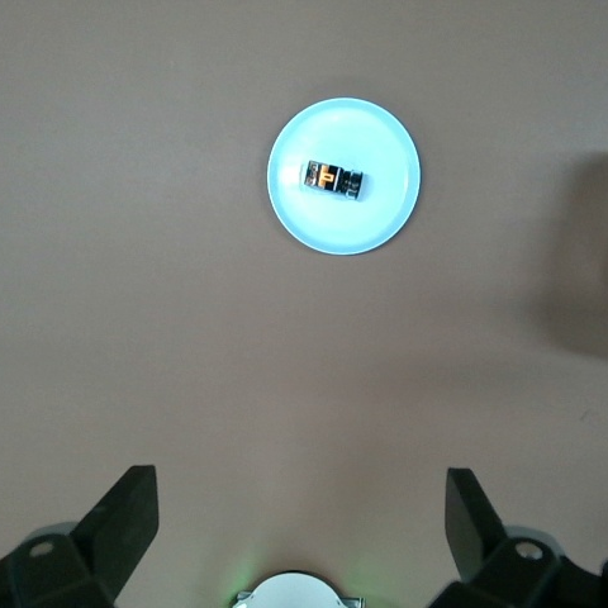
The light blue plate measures 186 millimeters across.
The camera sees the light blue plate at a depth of 596 millimeters.
